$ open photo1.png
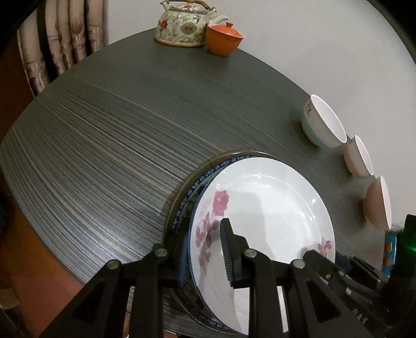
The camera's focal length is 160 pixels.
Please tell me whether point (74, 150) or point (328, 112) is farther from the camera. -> point (328, 112)
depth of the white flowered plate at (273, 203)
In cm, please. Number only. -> 15.6
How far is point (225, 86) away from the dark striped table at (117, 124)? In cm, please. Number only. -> 18.4
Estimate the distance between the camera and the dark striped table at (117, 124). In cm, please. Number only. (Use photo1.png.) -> 16.2
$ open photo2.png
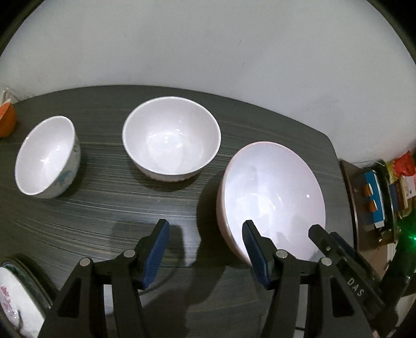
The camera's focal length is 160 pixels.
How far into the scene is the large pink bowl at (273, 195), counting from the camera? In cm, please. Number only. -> 20.3
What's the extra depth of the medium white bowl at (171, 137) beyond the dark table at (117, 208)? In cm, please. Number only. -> 3.6
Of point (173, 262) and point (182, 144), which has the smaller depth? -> point (173, 262)
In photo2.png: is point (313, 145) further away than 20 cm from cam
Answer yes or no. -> Yes
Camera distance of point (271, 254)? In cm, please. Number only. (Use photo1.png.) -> 14.0
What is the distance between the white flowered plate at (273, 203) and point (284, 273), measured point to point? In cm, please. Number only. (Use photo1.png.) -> 10.0
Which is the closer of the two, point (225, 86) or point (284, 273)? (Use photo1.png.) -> point (284, 273)
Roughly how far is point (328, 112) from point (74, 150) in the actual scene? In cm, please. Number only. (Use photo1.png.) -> 43.6
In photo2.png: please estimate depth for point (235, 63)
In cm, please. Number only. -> 22.2
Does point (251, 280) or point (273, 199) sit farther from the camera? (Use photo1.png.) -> point (273, 199)
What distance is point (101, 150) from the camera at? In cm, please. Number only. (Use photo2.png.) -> 18.3
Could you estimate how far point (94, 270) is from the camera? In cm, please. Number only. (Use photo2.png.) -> 5.8
